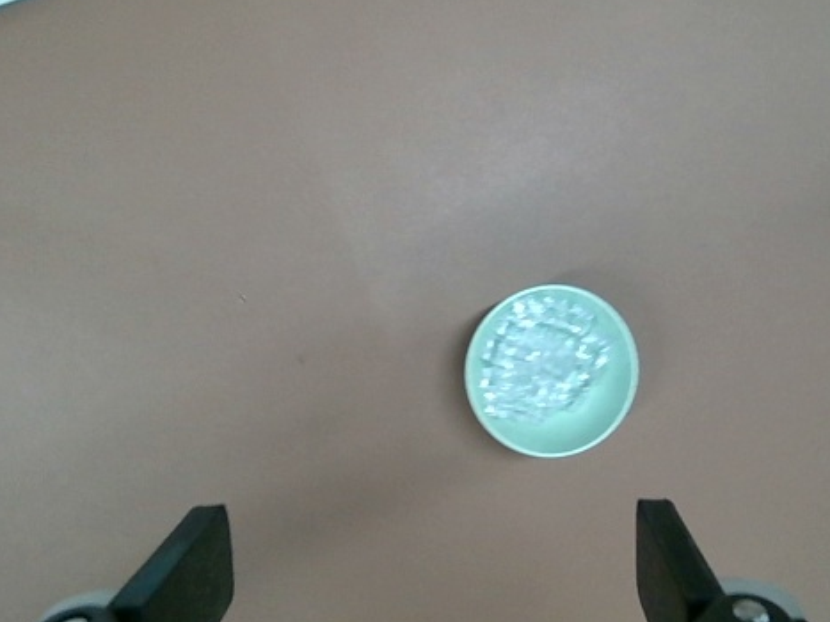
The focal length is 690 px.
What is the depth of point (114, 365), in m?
0.56
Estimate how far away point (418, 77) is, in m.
0.58
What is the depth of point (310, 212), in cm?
56.9
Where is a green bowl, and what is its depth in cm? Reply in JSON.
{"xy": [566, 434], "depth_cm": 55.5}
